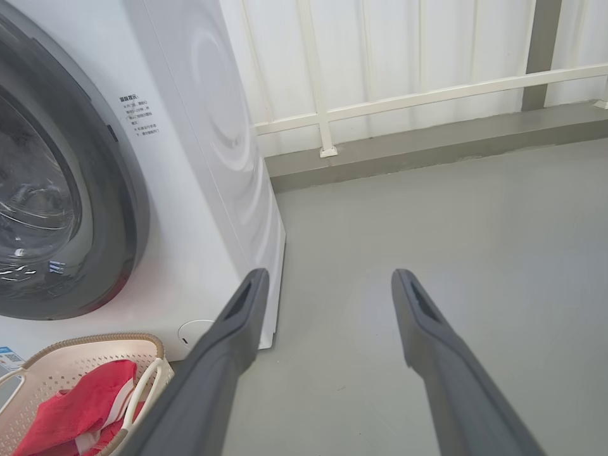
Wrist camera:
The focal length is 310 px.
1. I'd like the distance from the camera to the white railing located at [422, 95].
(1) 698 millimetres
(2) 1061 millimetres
2
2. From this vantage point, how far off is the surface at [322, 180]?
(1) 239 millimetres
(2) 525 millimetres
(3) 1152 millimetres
3
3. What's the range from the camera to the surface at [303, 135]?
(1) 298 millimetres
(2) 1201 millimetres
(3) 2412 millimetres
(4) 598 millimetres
2
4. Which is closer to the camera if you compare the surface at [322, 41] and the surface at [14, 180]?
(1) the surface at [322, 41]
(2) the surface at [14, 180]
2
